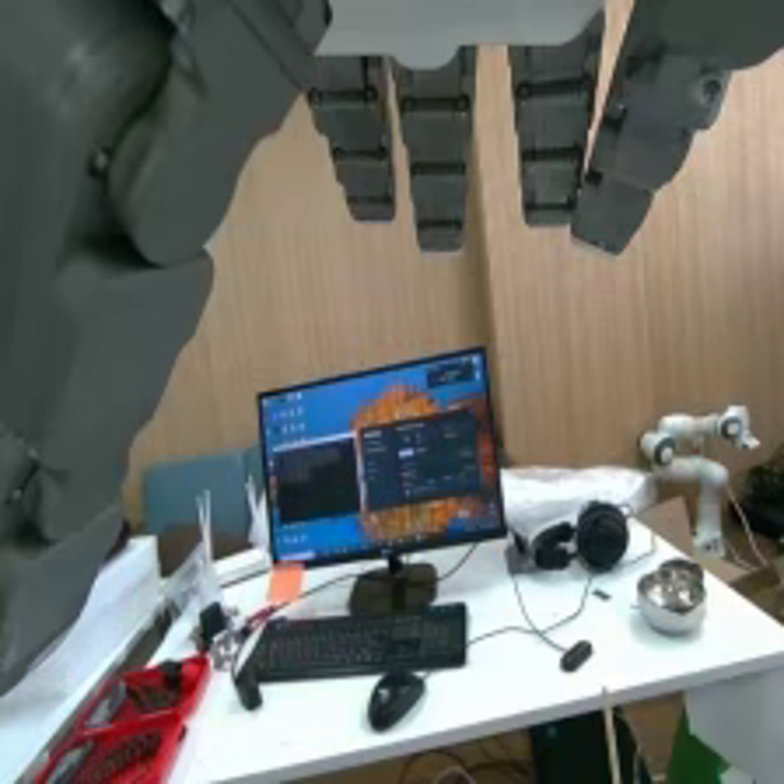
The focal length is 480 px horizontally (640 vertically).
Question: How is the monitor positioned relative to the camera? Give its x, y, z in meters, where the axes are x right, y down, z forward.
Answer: (-0.016, 0.127, 1.105)

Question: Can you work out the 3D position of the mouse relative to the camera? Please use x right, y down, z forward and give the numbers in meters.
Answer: (-0.006, 0.370, 0.770)

